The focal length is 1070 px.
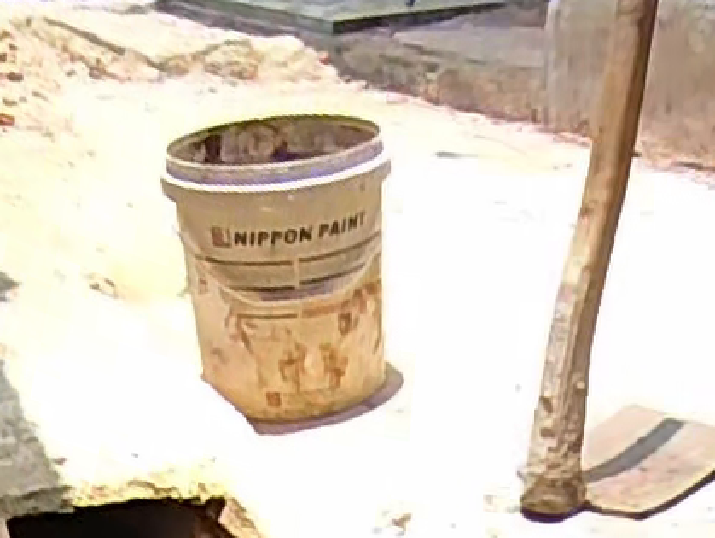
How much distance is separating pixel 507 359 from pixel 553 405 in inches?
18.53

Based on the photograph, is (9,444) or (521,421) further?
(521,421)

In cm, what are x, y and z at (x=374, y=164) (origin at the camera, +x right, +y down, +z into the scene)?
(2.2, -13.7, 144.1)

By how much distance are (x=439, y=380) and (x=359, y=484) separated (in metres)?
0.252

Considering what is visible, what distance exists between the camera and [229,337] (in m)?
1.482

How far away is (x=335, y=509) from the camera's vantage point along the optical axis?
1.383 m

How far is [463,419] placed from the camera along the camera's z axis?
1541 mm

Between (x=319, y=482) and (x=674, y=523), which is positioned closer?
(x=674, y=523)

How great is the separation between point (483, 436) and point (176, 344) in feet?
1.575

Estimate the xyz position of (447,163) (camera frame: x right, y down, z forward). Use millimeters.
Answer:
(229, -270, 2815)

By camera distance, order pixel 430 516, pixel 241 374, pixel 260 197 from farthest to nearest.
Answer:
pixel 241 374 → pixel 260 197 → pixel 430 516

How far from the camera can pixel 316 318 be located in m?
1.455

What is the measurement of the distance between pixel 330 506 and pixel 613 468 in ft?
1.182

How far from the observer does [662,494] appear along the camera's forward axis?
120.3 centimetres

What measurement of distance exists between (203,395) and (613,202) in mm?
614

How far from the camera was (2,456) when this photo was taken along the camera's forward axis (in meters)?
1.145

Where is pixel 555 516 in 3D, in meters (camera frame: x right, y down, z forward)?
(0.212, 0.267, 1.166)

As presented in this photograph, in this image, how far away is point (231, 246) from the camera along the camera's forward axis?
4.616 ft

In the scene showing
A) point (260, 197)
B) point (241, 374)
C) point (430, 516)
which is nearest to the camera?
point (430, 516)

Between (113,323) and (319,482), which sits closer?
(319,482)

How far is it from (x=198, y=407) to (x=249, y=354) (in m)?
0.109

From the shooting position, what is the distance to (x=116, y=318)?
161.2 cm

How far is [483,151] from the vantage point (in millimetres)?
2913
